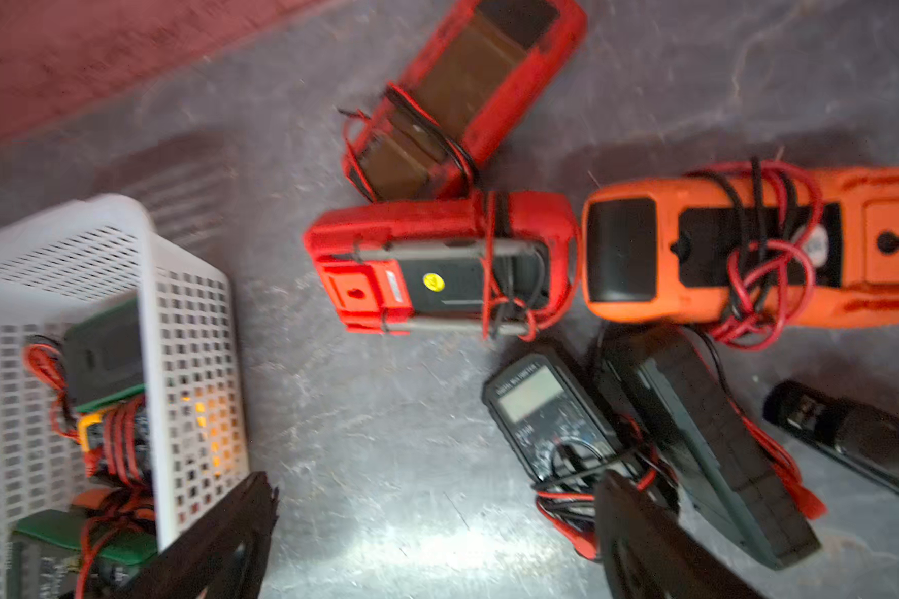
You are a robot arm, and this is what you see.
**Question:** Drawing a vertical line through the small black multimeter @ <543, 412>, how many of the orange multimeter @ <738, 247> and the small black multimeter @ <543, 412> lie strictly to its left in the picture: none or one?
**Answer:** none

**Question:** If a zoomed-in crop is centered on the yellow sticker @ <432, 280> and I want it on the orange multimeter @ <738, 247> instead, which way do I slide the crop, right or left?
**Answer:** right

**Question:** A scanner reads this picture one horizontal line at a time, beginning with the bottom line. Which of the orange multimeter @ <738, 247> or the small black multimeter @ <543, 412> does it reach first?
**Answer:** the small black multimeter

